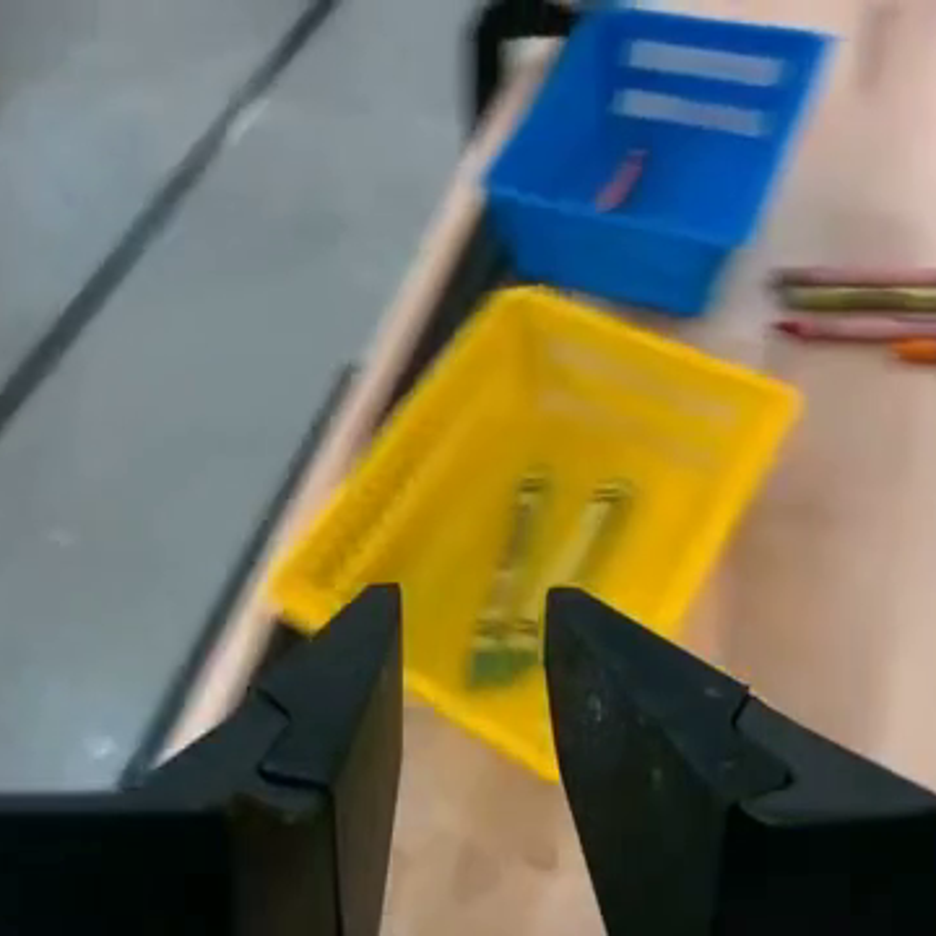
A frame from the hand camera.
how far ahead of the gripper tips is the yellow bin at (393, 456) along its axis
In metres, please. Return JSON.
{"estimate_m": 0.180}
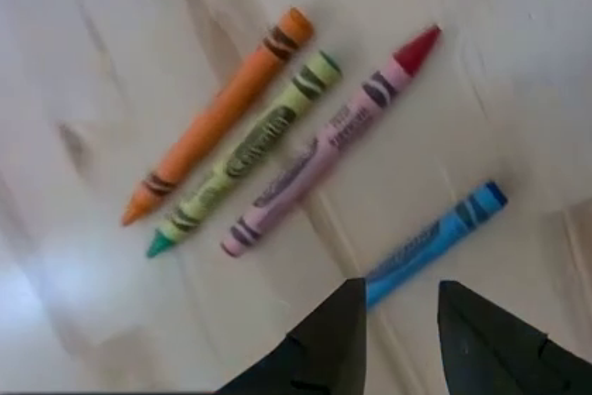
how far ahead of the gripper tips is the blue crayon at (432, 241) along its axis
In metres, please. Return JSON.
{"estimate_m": 0.027}
